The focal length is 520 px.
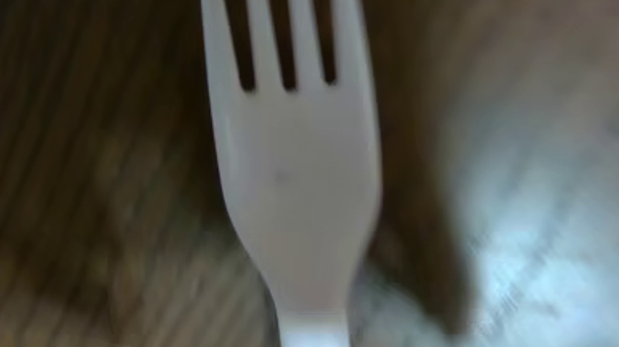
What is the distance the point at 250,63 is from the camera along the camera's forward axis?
81mm

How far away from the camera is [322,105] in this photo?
3.23 inches

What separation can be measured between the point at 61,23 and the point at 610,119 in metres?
0.09

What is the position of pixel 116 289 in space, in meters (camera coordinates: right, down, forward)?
(-0.037, 0.022, 0.098)

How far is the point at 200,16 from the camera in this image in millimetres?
80

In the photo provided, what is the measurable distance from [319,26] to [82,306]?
0.07m

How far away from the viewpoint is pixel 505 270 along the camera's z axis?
97 mm

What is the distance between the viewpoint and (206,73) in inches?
3.24

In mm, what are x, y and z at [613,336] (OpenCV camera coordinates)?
(62, 33, 104)

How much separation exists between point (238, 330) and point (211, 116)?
44 mm

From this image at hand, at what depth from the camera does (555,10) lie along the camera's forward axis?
80 millimetres

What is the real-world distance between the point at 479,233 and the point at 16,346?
0.308 ft

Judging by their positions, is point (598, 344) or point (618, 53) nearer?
point (618, 53)

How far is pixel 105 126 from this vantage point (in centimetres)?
8.6

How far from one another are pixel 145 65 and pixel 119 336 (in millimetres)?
55

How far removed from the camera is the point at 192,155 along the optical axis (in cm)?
8.8

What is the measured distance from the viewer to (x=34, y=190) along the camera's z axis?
9.0 cm

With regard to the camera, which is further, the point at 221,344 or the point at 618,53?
the point at 221,344

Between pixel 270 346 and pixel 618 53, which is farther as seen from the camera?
pixel 270 346

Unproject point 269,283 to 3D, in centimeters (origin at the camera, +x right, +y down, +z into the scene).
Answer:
(-0.7, 2.0, 9.3)

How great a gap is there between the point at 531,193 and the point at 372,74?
0.04 metres
